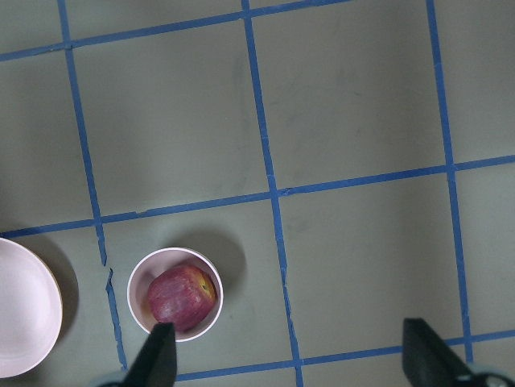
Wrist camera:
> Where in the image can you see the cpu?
I don't see any cpu in this image.
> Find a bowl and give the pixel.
(173,252)
